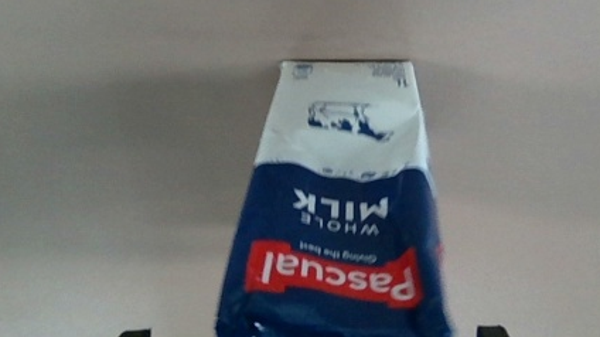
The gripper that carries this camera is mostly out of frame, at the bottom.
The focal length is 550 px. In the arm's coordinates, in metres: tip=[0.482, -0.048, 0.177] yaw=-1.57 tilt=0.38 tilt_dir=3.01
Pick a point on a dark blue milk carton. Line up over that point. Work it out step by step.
Dark blue milk carton: at (334, 333)
Going straight down, the gripper lands at: (315, 336)
Error right in the picture ≈ 0.006 m
Error up in the picture ≈ 0.004 m
Picture right, in the arm's axes = (cos(yaw), sin(yaw)) = (cos(-1.57), sin(-1.57)) = (0.001, -1.000)
Picture up, in the arm's axes = (-sin(yaw), cos(yaw)) = (1.000, 0.001)
Move = error right * picture right + error up * picture up = 0.006 * (0.001, -1.000) + 0.004 * (1.000, 0.001) = (0.004, -0.006) m
New position = tip + move = (0.482, -0.048) + (0.004, -0.006) = (0.486, -0.054) m
Distance to move = sqrt(0.004^2 + (-0.006)^2) = 0.007 m
Lined up before the move (within 0.02 m)? 0.007 < 0.02, so yes
